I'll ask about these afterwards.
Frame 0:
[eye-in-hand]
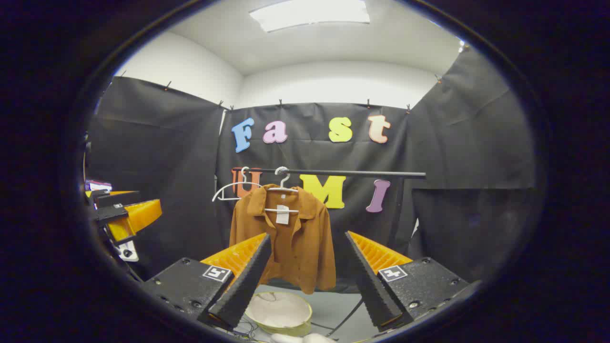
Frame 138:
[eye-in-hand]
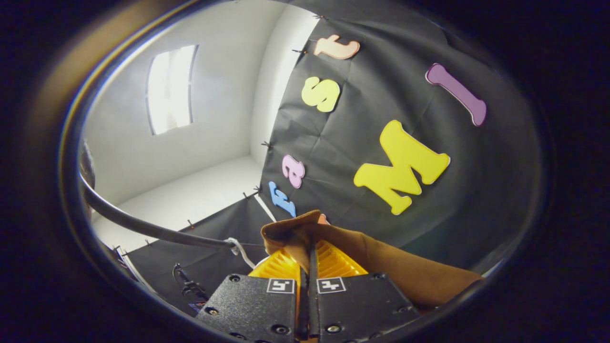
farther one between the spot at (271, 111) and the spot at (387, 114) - The spot at (271, 111).
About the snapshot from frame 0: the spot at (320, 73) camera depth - 164.3 centimetres.
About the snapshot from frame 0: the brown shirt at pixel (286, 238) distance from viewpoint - 60.1 centimetres.
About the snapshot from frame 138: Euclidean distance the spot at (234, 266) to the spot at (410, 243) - 127.4 centimetres.
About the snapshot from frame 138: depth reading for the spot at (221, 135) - 190.2 centimetres.
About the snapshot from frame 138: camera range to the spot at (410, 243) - 49.5 centimetres.
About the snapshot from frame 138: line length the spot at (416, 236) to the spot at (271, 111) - 181.7 centimetres.
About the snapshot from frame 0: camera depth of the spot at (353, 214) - 107.0 centimetres.
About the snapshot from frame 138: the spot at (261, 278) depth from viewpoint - 6.5 centimetres.
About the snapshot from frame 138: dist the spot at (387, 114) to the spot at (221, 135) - 214.2 centimetres.
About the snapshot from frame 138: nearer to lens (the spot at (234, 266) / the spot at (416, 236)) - The spot at (416, 236).
